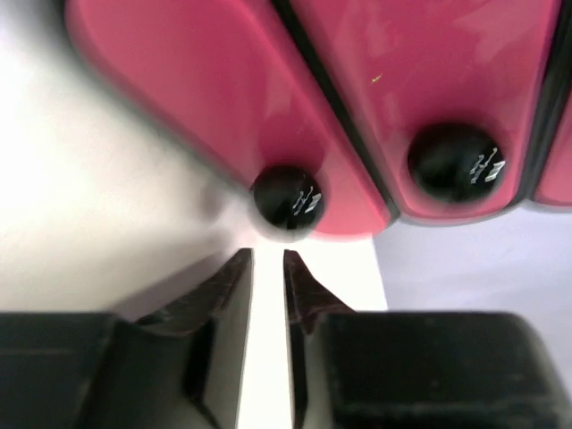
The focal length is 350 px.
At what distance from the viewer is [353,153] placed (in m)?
0.133

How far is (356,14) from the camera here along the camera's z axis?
0.265ft

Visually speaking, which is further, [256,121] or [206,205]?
[206,205]

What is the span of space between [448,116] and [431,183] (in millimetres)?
21

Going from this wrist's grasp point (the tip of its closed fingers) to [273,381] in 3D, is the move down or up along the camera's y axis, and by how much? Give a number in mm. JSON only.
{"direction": "down", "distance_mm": 62}

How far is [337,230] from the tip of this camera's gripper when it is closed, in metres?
0.058

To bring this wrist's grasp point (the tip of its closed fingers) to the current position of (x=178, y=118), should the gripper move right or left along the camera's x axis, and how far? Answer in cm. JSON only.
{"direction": "left", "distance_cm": 2.8}

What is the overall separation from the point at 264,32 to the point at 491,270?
45.1 centimetres

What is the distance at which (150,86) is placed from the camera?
10.3 cm

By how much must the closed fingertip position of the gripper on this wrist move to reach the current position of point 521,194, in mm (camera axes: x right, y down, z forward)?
(119, -28, 14)

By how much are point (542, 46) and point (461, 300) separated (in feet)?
1.446

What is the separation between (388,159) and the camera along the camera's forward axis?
134 millimetres

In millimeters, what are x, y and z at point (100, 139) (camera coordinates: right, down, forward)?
(-51, -22, 99)

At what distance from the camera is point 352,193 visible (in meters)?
0.158

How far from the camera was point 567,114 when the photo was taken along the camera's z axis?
0.364 ft

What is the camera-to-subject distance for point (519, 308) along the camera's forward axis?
43.8 cm

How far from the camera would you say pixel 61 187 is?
0.088 meters

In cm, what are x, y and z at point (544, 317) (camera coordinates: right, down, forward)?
(33.0, 12.4, 43.2)

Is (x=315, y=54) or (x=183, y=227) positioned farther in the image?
(x=183, y=227)

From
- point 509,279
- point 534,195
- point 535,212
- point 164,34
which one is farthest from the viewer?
point 509,279

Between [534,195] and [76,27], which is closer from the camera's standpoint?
[76,27]

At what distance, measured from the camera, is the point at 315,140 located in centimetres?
12.3

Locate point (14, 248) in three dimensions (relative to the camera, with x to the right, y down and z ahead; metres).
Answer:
(-0.059, 0.007, 0.077)

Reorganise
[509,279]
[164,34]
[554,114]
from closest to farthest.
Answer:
[164,34] < [554,114] < [509,279]

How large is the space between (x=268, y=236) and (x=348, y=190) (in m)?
0.048

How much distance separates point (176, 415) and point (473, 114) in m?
0.113

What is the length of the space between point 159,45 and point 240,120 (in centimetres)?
3.3
